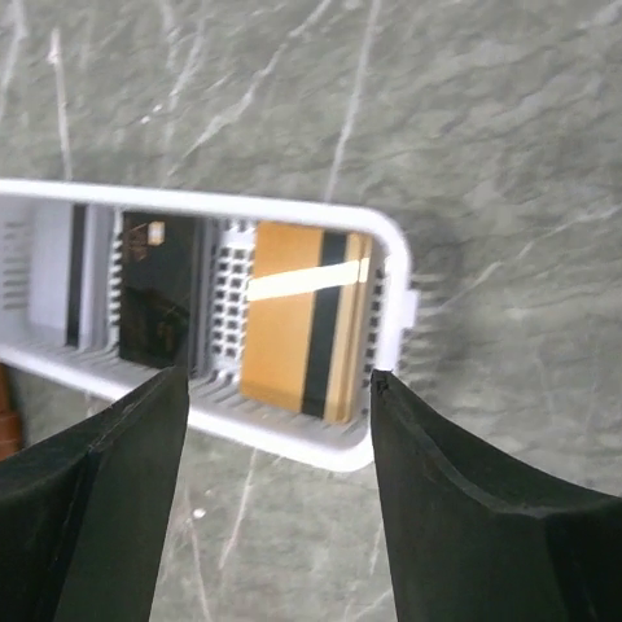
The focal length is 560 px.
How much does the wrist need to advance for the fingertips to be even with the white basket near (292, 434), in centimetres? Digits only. 3.4
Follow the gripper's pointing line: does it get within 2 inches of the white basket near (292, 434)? no
